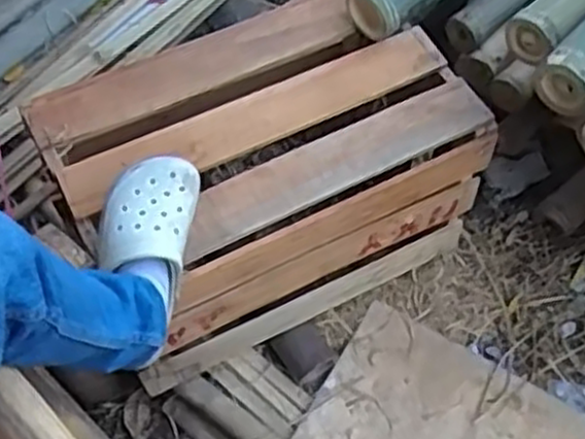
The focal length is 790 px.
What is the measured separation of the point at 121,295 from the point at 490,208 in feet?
2.761

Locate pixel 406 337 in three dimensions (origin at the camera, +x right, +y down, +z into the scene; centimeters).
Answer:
(19.2, 19.8, 132.4)

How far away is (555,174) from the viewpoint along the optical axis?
1.448m

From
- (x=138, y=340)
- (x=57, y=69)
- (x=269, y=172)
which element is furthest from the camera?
(x=57, y=69)

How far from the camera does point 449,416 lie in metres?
1.271

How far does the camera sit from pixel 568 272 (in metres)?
1.394

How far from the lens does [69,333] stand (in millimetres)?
652

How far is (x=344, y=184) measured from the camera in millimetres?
1054

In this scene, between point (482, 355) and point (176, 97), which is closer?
point (176, 97)

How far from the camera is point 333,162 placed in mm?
1082

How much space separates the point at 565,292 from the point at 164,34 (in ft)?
2.913

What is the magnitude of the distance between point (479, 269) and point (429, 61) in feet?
1.384

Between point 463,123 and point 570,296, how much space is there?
0.467 metres

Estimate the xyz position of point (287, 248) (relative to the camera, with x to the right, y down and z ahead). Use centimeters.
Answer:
(-0.6, 4.0, 108.3)

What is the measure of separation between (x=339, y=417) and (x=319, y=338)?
13.0cm

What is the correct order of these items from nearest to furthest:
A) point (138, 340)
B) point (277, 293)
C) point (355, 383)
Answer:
point (138, 340), point (277, 293), point (355, 383)

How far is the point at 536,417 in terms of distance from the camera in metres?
1.280

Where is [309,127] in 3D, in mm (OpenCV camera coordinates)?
(24, -130, 1106)

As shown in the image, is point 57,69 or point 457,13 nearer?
point 457,13

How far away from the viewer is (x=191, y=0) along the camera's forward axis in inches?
60.41

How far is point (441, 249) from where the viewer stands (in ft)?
4.338

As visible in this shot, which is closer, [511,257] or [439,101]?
[439,101]

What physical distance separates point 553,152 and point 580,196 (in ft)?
0.313
